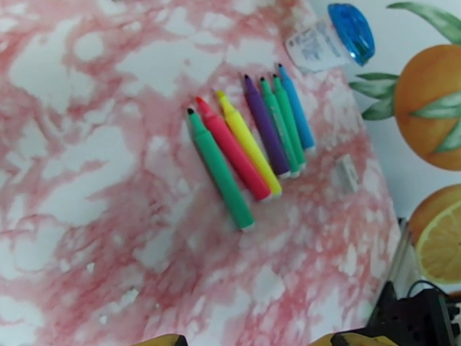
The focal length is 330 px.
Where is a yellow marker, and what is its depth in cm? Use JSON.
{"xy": [234, 120], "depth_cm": 30.9}
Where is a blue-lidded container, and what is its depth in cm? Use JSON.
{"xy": [339, 39], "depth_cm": 37.6}
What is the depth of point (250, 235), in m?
0.314
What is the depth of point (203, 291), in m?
0.259
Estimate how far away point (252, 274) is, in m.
0.305
